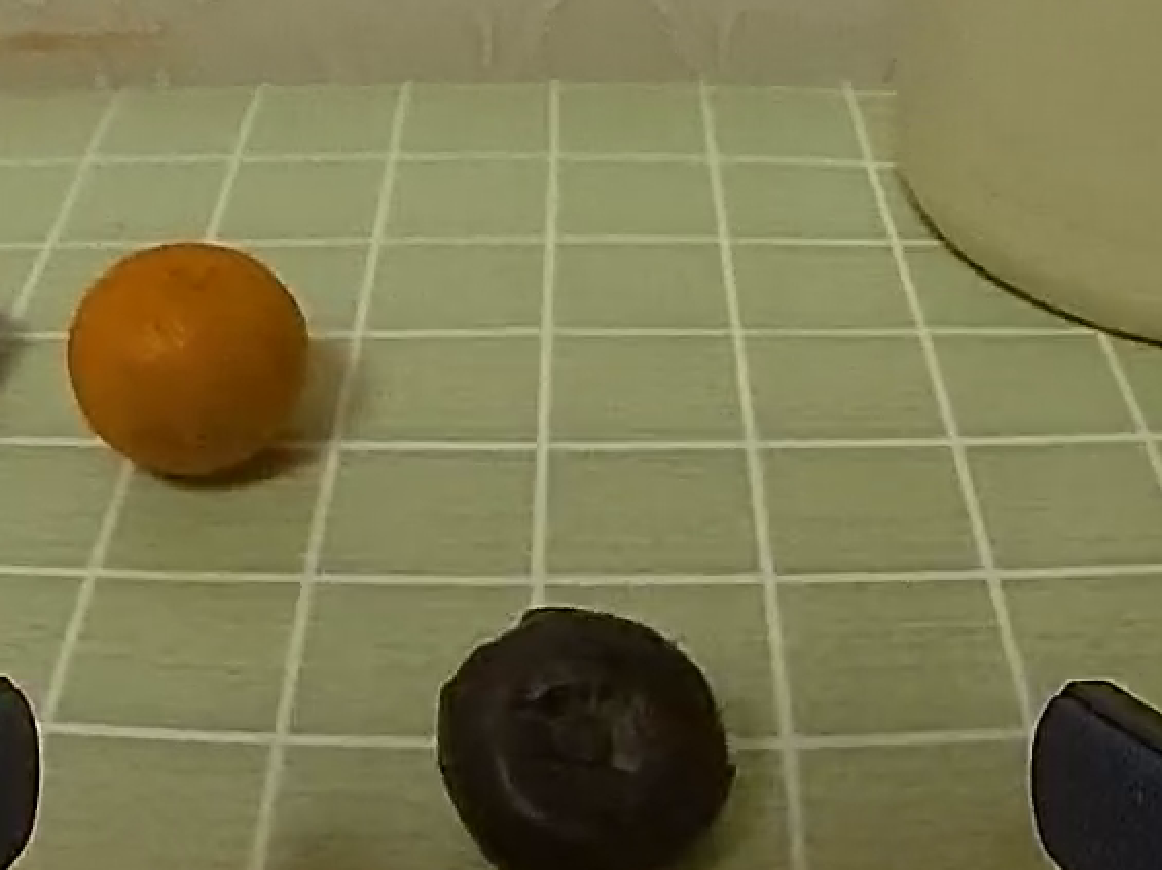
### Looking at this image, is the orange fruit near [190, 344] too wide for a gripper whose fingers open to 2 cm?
Yes.

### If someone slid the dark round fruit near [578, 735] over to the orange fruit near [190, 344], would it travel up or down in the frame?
Up.

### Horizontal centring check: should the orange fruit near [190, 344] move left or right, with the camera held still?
Right.

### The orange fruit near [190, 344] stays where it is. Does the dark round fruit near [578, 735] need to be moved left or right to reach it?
Left.

